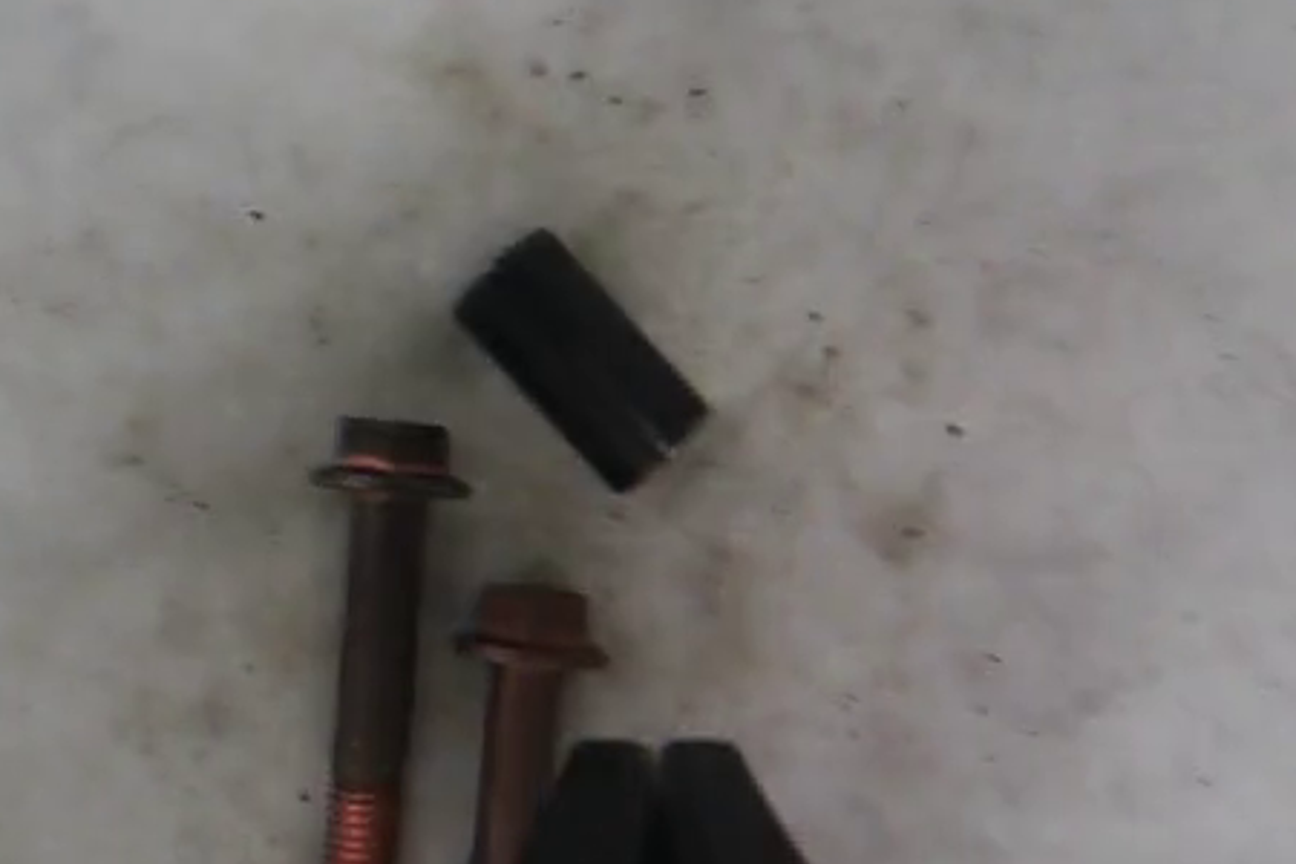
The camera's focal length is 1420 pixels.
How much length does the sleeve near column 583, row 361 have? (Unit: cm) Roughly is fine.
Estimated 3 centimetres.
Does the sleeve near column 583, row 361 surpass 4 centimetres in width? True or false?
false
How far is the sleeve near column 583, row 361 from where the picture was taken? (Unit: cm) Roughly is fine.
Roughly 19 centimetres from the viewpoint.
